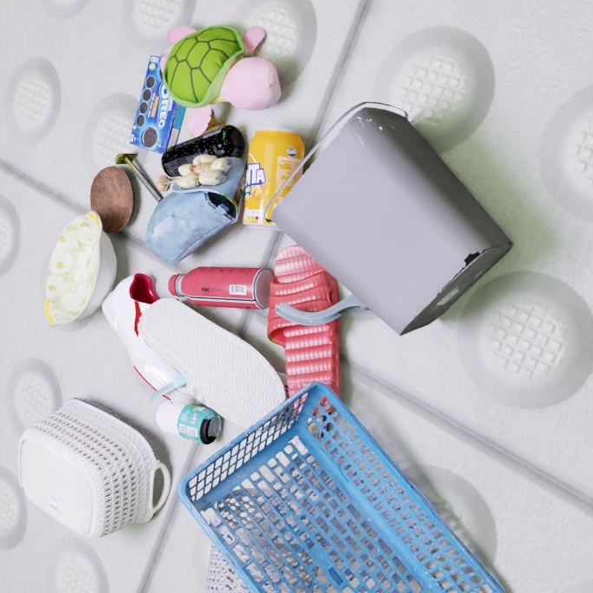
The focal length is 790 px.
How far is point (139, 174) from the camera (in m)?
1.310
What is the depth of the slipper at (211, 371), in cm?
117.3
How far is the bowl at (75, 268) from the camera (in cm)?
135.9
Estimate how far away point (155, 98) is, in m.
1.282
